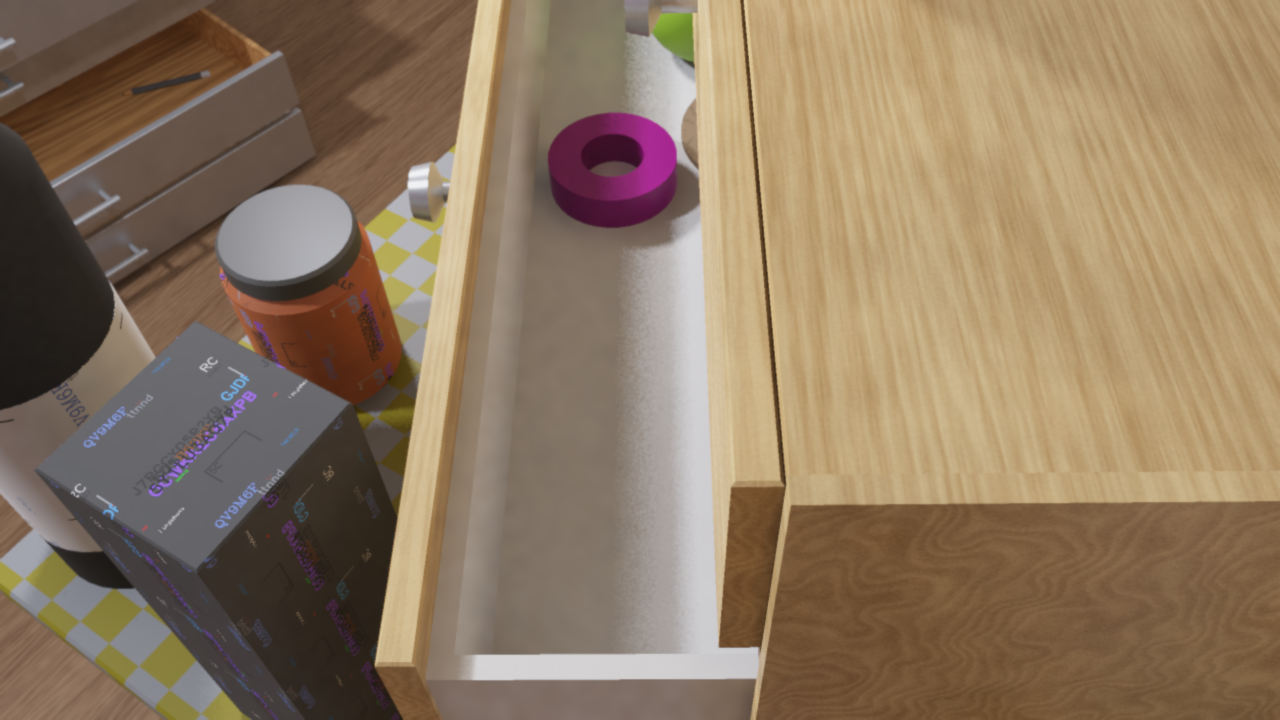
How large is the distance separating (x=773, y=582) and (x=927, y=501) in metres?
0.054

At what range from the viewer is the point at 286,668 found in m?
0.398

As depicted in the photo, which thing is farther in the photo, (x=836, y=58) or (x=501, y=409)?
(x=501, y=409)

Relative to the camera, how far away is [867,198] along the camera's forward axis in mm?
287

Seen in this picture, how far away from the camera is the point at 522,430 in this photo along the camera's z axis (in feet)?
1.588

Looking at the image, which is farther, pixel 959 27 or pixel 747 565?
pixel 959 27

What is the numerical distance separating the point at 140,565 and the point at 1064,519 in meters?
0.295

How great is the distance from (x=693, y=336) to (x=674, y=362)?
1.7 centimetres

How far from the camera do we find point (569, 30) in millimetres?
658

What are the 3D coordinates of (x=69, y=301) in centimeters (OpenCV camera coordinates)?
(-22.4, -2.3, 43.8)

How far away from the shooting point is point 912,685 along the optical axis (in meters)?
0.309

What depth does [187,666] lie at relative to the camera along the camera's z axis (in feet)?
1.766

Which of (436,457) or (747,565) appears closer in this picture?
(747,565)

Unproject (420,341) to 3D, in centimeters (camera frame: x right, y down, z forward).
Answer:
(-13.0, -1.1, 65.8)

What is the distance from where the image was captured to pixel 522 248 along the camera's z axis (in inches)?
20.73

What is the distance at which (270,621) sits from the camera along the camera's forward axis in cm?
37.6

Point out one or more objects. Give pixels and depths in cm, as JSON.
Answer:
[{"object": "box", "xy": [243, 524], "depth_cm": 34.0}]

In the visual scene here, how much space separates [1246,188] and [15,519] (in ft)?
4.840
